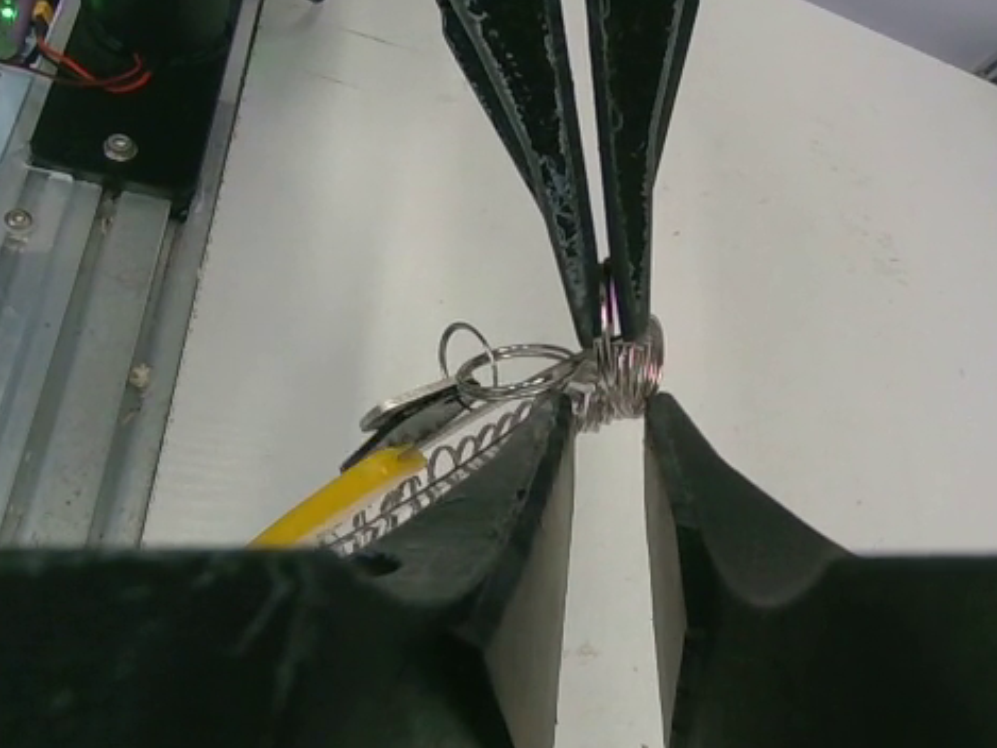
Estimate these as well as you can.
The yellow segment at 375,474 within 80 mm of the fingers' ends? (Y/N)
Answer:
Y.
